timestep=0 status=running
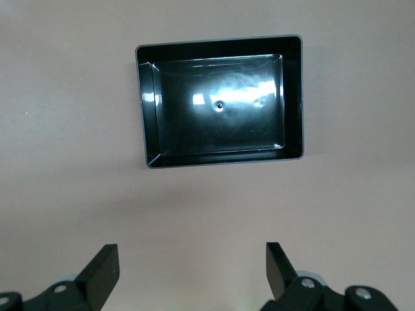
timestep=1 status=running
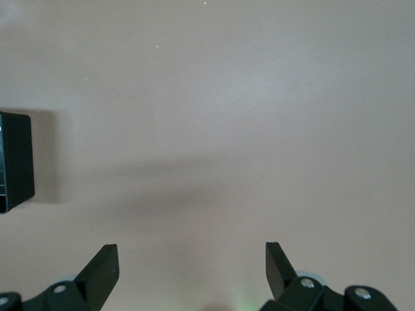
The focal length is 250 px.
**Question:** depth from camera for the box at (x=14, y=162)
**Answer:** About 58.7 centimeters.

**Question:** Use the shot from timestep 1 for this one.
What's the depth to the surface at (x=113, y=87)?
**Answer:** About 63.0 centimeters.

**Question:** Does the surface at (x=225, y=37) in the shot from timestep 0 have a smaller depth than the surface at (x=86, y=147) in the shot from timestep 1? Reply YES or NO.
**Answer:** YES.

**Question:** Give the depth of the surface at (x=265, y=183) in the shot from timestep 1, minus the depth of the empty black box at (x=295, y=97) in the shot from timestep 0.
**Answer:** 11.9 centimeters.

